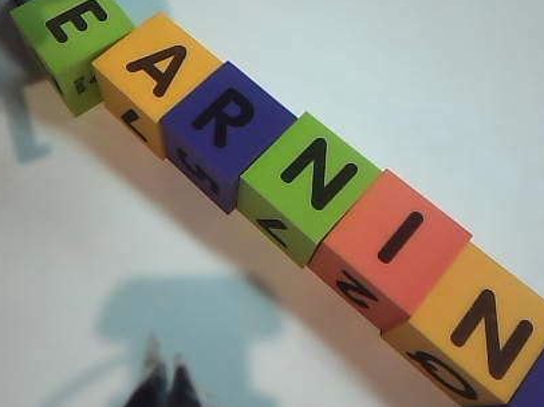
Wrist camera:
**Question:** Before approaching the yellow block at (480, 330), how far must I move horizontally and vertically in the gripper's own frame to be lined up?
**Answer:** right 0.119m / down 0.129m

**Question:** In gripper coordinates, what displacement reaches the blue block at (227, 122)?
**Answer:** right 0.006m / down 0.070m / forward 0.207m

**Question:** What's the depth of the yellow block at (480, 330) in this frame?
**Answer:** 0.270m

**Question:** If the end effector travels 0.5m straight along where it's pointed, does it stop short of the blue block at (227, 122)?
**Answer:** no

